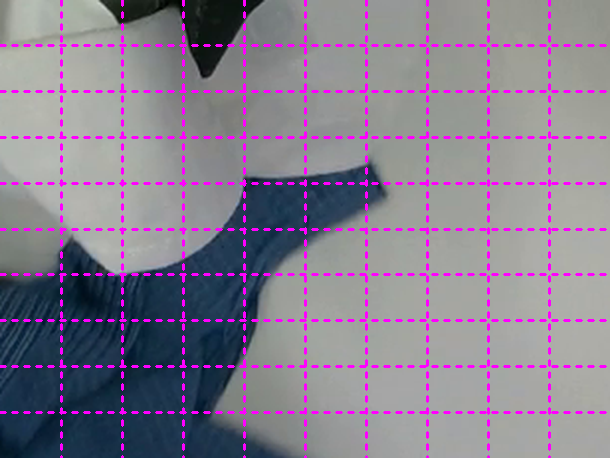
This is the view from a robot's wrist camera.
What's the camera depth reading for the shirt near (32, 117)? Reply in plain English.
It's roughly 102 mm from the lens.
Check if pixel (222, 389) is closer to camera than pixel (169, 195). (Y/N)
N
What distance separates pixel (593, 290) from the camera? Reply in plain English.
About 477 mm from the camera.
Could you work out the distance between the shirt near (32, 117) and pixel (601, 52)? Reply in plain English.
Best guess: 388 mm.
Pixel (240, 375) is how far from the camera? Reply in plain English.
It's roughly 516 mm from the lens.
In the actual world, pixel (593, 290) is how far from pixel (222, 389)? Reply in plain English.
Roughly 232 mm.
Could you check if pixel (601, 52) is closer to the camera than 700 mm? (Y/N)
Y
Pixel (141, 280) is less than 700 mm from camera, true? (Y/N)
Y
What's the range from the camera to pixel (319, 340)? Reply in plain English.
About 503 mm from the camera.
